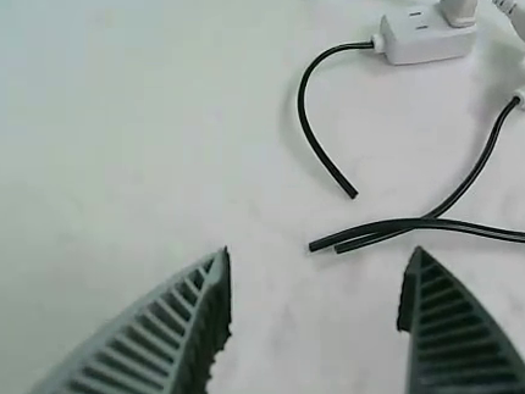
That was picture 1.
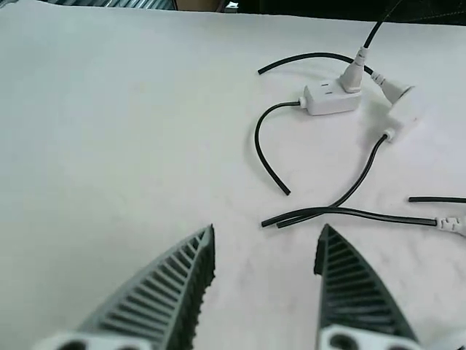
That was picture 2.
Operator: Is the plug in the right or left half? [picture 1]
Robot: Right.
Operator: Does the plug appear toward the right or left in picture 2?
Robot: Right.
